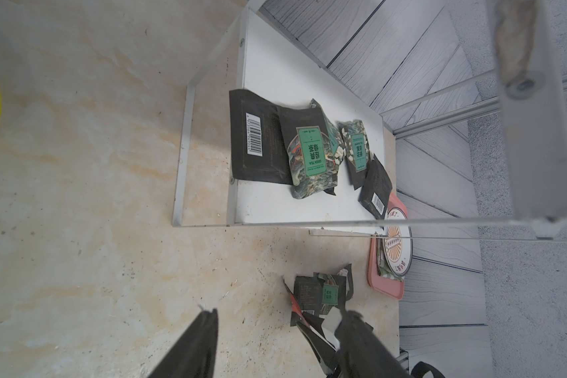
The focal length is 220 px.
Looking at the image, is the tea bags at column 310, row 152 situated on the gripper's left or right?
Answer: Right.
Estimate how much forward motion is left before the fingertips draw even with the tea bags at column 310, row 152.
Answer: 16.9 cm.
